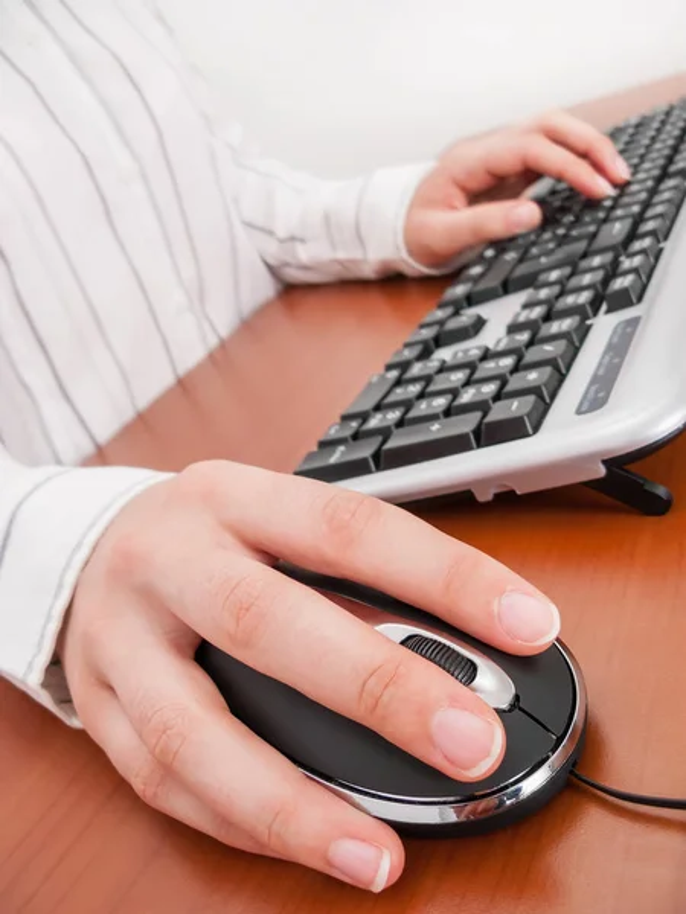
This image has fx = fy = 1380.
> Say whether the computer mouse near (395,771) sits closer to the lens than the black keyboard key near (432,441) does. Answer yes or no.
Yes
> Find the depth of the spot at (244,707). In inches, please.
Maybe 14.1 in.
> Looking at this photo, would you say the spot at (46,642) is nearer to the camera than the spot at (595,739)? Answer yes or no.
No
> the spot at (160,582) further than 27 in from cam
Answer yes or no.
No
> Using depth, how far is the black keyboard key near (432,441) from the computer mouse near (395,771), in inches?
I get 4.6 in.
